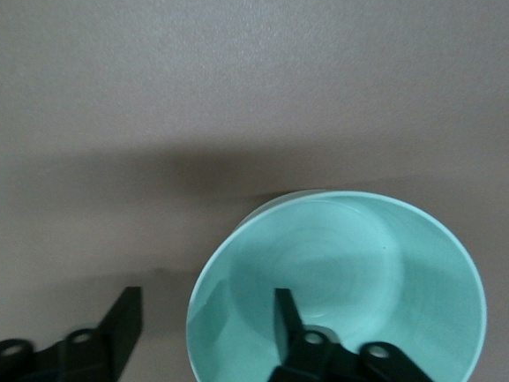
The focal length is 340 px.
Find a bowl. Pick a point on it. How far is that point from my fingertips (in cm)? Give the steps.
Where the fingertips would meet: at (208, 303), depth ≈ 16.4 cm
Bowl: at (358, 267), depth ≈ 17.6 cm
Forward = object depth - fingertip depth = 17.6 - 16.4 = 1.2 cm
Right of the fingertips ≈ 7.7 cm
Down from the fingertips ≈ -1.4 cm
Distance = sqrt(forward^2 + right^2 + down^2) = sqrt(1.2^2 + 7.7^2 + (-1.4)^2) = 7.9 cm
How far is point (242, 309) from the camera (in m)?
0.181
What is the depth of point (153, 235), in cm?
17.4
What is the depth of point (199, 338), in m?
0.151
